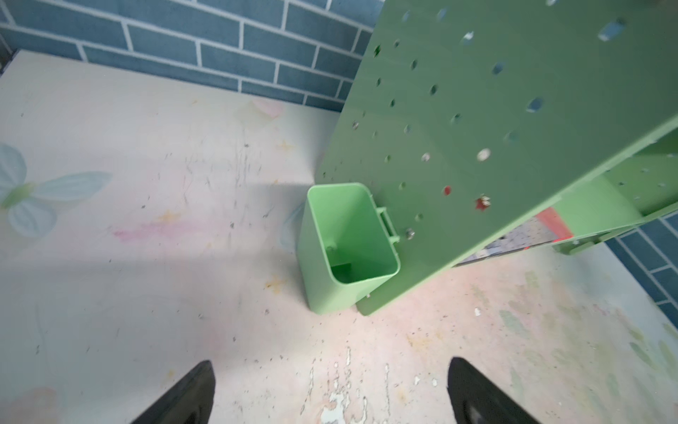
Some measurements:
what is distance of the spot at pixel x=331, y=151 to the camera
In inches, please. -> 12.2 in
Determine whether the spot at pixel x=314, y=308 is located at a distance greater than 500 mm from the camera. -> nope
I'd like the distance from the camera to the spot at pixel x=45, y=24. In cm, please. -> 32.0 cm
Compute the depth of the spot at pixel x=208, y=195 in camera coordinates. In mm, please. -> 296 mm
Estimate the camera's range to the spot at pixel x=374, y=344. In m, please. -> 0.266 m
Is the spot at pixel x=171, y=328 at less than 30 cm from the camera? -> yep
